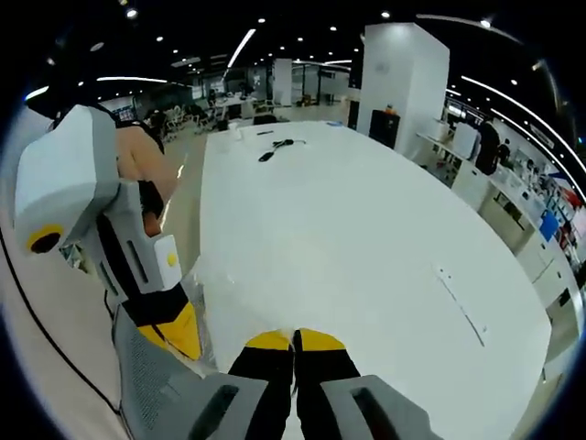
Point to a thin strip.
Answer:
[460, 305]

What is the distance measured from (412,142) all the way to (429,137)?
37.9 cm

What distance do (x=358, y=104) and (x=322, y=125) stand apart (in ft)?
6.91

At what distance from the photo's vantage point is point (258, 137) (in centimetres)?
119.9

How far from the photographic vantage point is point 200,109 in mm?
4178

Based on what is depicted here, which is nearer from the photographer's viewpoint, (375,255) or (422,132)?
(375,255)

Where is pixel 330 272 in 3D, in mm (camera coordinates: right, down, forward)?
(87, 88, 441)

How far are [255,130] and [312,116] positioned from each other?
4.04 meters

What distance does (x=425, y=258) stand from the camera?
0.47m

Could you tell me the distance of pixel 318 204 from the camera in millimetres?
625

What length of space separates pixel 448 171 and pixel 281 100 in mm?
5225

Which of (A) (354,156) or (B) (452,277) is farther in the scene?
(A) (354,156)

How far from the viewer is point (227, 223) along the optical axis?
0.56 metres

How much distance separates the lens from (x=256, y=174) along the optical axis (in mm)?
776

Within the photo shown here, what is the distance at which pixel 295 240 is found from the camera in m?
0.51

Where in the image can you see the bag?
[203,323]

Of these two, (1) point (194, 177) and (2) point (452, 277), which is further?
(1) point (194, 177)

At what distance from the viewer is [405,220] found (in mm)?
584

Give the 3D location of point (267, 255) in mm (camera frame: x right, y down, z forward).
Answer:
(-65, 50, 475)
